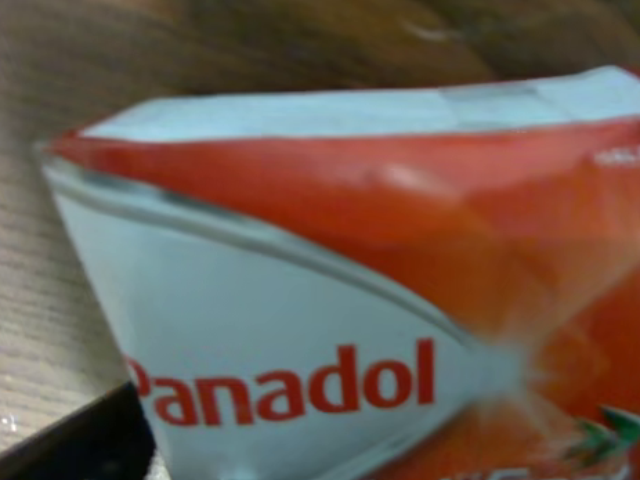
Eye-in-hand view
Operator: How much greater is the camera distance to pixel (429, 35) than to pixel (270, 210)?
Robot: ~24 mm.
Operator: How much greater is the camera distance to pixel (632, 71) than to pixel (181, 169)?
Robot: ~24 mm.
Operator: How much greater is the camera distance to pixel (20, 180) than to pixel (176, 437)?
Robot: ~28 mm.
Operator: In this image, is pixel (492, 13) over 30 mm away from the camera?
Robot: Yes.
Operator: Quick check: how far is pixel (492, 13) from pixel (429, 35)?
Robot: ~10 mm.
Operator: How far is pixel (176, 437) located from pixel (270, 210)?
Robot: ~32 mm.
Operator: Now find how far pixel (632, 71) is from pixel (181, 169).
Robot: ~73 mm.
